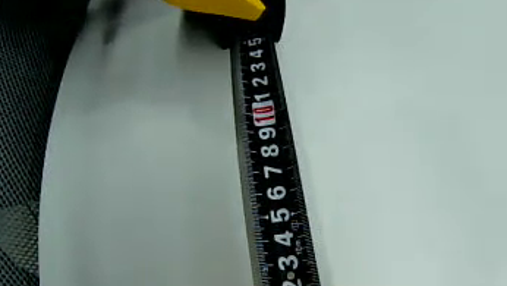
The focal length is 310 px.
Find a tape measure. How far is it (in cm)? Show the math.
Location: (276, 210)
Edge pixels: (244, 195), (301, 184)
Apparent size = √((301 − 244)² + (195 − 184)²) = 58 px
True size ≈ 2.4 cm
Depth = focal length × true size ÷ apparent size = 310 × 2.4 ÷ 58 = 12.8 cm
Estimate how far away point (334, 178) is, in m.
0.148
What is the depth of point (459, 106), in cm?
16.4
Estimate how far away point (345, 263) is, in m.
0.134
